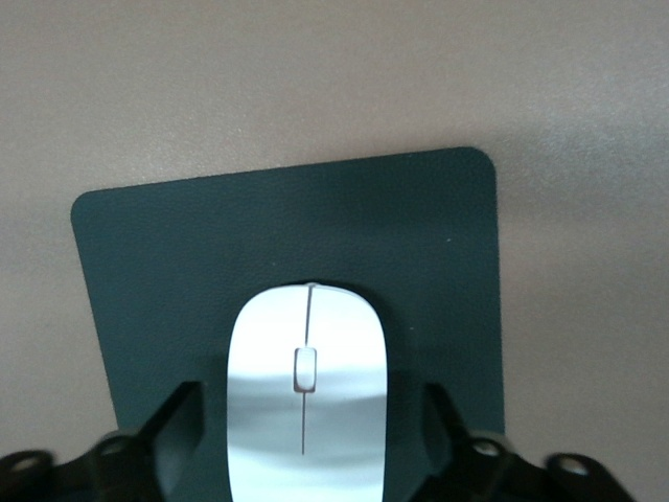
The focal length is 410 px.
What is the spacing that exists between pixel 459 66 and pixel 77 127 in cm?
14.2

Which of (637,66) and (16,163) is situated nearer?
(637,66)

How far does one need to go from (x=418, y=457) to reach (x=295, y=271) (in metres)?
0.092

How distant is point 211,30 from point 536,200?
5.15 inches

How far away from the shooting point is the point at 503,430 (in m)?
0.161

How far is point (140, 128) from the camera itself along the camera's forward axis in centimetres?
15.1

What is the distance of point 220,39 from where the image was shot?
143mm

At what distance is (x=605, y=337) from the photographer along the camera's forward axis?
0.498 ft

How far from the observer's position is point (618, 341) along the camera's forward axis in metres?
0.152

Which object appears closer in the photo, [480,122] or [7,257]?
[480,122]

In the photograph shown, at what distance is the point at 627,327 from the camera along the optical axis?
151 millimetres

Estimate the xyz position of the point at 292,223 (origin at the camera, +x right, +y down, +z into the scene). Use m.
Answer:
(-0.017, -0.012, 0.152)

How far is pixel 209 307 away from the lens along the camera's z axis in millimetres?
160

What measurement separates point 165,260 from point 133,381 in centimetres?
5.5

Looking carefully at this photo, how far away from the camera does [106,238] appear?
159mm

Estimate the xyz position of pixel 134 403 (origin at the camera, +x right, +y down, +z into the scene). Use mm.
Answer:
(-87, 63, 171)
